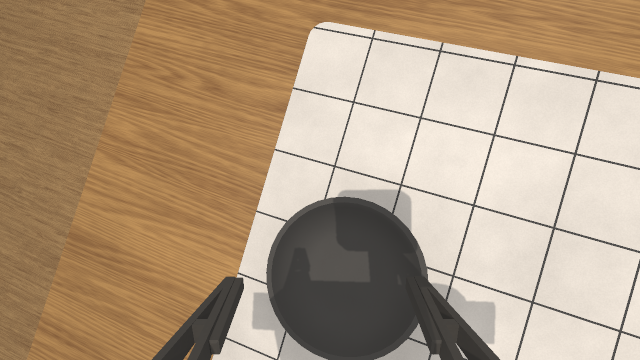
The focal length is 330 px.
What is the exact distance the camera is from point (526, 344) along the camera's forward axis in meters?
0.177

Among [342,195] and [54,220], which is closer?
[342,195]

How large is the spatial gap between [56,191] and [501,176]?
66.43 inches

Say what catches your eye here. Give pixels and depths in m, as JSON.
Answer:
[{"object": "bowl", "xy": [344, 279], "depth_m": 0.195}]

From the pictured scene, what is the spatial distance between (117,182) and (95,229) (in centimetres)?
3.8

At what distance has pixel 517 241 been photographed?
0.595 feet

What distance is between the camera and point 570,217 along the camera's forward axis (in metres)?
0.177

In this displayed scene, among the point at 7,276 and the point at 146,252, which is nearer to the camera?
the point at 146,252

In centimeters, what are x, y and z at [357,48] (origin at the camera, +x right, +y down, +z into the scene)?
(2.4, -8.3, 20.8)

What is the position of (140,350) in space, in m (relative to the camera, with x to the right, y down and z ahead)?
(-0.124, 0.117, 0.226)

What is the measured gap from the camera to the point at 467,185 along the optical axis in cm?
18.9

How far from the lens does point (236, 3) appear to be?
23.0cm

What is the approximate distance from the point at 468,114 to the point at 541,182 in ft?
0.178

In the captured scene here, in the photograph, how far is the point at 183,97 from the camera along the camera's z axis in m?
0.234

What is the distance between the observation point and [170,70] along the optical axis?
23.7cm

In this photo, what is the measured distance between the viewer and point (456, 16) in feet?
0.652

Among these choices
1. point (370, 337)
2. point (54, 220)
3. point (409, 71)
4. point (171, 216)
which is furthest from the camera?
point (54, 220)

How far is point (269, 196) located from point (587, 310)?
187mm
